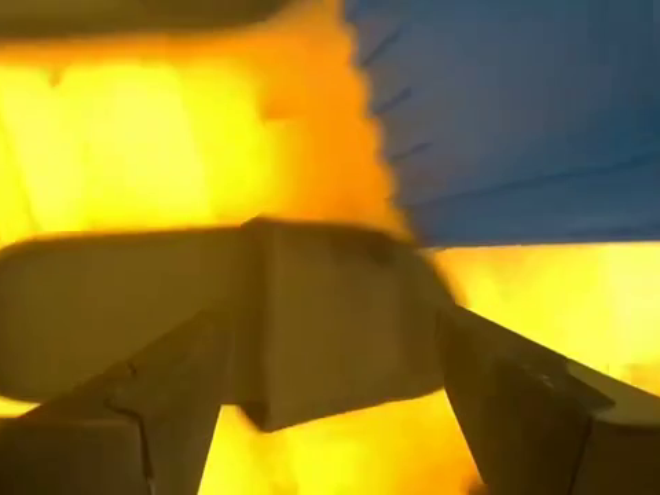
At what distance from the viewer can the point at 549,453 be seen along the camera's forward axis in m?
0.07

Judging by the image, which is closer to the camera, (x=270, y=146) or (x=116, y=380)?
(x=116, y=380)

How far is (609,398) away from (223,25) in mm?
273

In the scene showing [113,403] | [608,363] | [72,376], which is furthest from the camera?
[608,363]

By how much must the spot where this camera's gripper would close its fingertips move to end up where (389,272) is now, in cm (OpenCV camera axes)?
(3.0, -0.4, 14.1)

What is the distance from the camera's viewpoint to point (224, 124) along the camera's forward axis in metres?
0.27

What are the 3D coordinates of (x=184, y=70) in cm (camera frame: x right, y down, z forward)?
(-8.7, -10.6, 25.9)

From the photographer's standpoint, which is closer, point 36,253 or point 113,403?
point 113,403

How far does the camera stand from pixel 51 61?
23.6cm

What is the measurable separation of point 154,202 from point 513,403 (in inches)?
8.92

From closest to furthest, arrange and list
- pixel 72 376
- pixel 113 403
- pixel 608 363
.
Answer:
pixel 113 403
pixel 72 376
pixel 608 363

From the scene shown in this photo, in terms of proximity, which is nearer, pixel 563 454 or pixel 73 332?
pixel 563 454

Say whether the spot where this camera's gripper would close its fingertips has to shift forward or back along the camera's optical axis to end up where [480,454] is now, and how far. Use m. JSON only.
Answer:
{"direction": "back", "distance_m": 0.023}

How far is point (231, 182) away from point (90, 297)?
10.2 cm

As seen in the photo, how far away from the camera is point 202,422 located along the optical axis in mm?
73

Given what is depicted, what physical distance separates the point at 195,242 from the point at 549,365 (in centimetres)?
19.7

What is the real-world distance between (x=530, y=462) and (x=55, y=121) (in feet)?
0.88

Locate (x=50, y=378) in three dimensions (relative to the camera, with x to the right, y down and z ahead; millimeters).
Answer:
(-140, 66, 212)

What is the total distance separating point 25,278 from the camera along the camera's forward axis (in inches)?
8.42

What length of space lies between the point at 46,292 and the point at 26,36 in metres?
0.14

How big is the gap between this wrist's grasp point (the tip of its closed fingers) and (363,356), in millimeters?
134

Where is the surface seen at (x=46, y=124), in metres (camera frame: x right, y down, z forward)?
(-0.158, -0.069, 0.235)

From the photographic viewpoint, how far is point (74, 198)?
0.781 feet

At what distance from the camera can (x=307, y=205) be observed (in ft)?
0.92

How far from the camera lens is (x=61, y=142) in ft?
0.78

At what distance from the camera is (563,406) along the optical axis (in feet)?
0.21

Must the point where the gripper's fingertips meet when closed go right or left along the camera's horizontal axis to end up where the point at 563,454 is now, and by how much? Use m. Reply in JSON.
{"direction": "right", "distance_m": 0.030}
